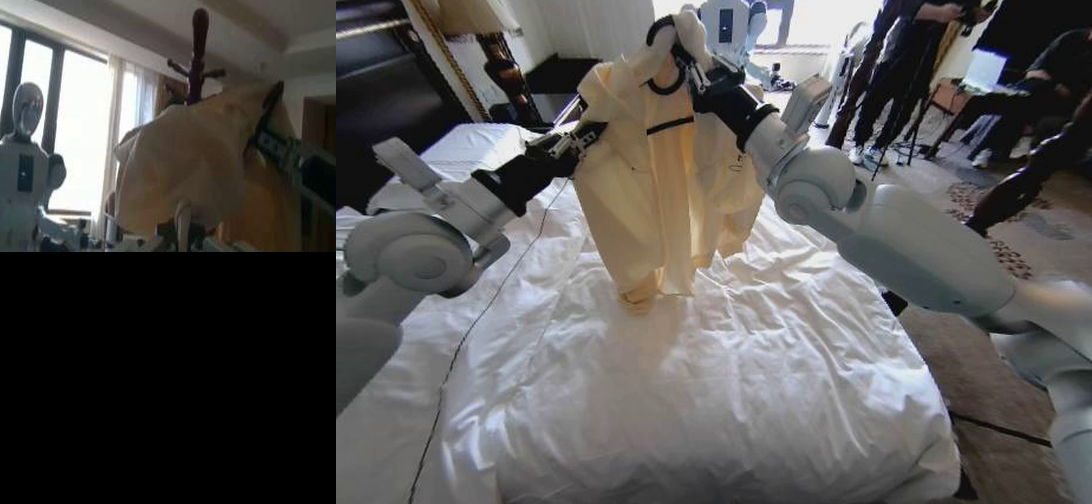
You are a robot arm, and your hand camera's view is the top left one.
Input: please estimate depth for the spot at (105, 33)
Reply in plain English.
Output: By my estimate, the spot at (105, 33) is 13 ft from the camera.
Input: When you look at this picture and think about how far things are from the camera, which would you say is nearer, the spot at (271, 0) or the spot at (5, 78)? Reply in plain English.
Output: Of the spot at (5, 78) and the spot at (271, 0), the one nearer the lens is the spot at (271, 0).
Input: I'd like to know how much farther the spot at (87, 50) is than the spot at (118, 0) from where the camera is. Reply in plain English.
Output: The additional distance from the camera to the spot at (87, 50), beyond the spot at (118, 0), is 4 ft.
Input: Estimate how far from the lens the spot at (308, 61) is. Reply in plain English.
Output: The spot at (308, 61) is at a depth of 15 ft.
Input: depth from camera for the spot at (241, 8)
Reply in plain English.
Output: The spot at (241, 8) sits 12 ft from the camera.
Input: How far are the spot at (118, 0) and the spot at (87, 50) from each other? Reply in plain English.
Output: The 3D distance between the spot at (118, 0) and the spot at (87, 50) comes to 5 ft.
